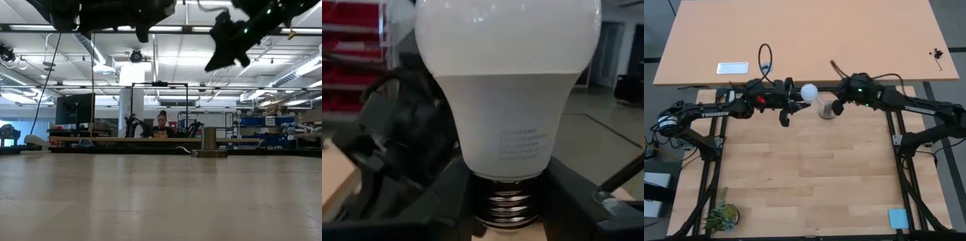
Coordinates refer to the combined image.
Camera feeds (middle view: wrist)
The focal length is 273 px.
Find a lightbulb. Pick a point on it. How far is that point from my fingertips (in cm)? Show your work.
Where the fingertips would meet: at (507, 167), depth ≈ 11.0 cm
Lightbulb: at (505, 67), depth ≈ 7.1 cm
Forward = object depth - fingertip depth = 7.1 - 11.0 = -3.9 cm
Right of the fingertips ≈ -0.4 cm
Down from the fingertips ≈ -3.3 cm
Distance = √(forward² + right² + down²) = √((-3.9)² + (-0.4)² + (-3.3)²) = 5.1 cm
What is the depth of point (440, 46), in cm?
7.5
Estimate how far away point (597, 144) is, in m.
3.453
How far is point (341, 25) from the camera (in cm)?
307.9
